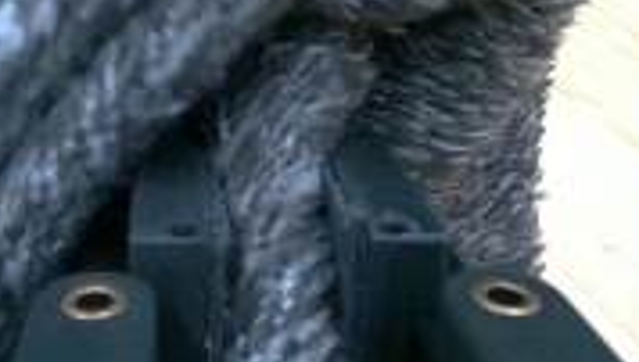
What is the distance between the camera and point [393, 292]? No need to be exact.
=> 76 millimetres
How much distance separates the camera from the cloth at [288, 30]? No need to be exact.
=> 88 millimetres
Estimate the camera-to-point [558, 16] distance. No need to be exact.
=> 93 millimetres
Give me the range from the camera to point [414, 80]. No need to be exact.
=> 96 millimetres
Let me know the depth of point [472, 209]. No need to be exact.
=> 110 millimetres
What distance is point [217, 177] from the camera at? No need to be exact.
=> 86 millimetres
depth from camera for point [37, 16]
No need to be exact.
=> 72 millimetres
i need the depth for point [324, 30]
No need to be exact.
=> 88 millimetres
